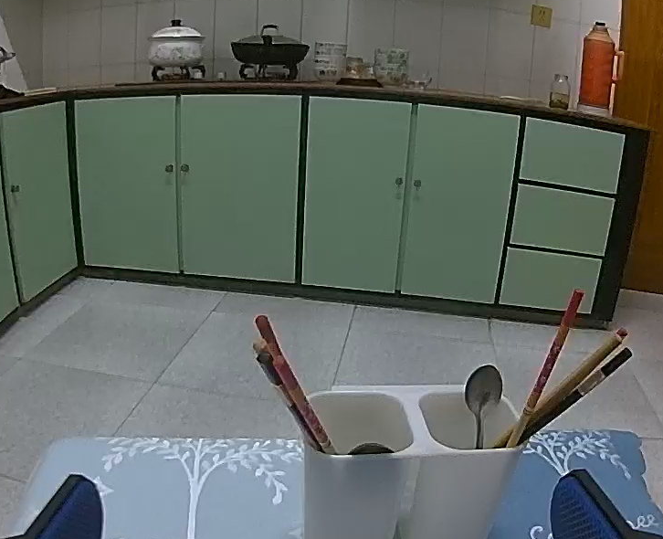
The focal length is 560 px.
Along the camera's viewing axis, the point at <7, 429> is 1.2 m out.
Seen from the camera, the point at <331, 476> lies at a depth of 0.3 m.
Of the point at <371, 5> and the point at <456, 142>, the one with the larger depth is the point at <371, 5>.
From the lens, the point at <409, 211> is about 1.9 m away.
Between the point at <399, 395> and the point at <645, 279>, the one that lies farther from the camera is the point at <645, 279>.
